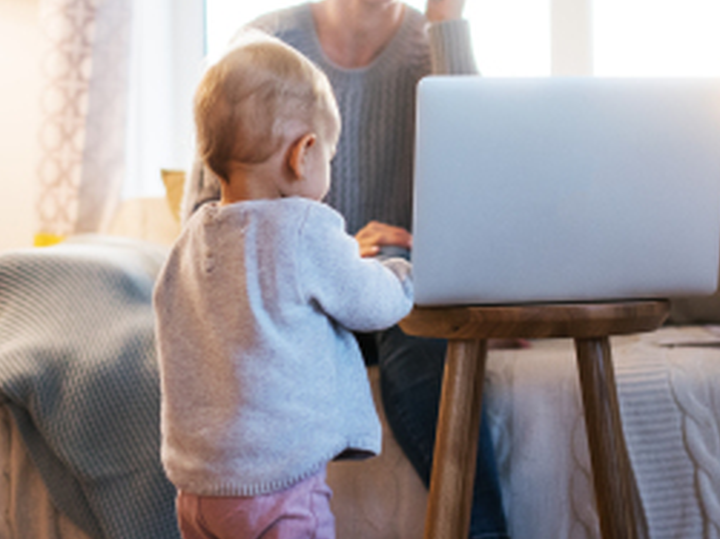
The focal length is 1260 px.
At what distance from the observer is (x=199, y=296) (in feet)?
4.24

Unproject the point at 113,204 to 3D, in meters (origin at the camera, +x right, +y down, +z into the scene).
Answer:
(-0.53, -0.14, 2.66)

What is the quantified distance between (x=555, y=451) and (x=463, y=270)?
1.79 ft

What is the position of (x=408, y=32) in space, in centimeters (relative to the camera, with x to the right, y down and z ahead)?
(8, -38, 205)

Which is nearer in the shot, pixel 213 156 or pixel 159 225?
pixel 213 156

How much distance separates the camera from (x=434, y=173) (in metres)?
1.25

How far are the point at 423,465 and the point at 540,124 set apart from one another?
63cm

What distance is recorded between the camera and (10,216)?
282 centimetres

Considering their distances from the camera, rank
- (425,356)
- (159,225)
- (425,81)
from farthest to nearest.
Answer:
(159,225)
(425,356)
(425,81)

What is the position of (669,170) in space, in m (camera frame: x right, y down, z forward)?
(0.31, -0.10, 1.31)

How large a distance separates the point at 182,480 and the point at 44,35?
1.57 meters

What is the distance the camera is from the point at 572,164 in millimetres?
1277

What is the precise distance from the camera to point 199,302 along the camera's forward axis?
1.29m

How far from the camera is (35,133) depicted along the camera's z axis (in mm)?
2690

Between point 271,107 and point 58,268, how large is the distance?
2.51 ft

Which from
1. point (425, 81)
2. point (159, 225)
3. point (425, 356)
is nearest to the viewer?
point (425, 81)

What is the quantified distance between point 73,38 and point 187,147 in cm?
42

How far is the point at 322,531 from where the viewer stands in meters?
1.31

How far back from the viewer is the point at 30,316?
1852mm

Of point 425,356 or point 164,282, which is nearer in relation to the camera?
point 164,282

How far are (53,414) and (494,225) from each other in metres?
0.78

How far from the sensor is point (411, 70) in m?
2.02
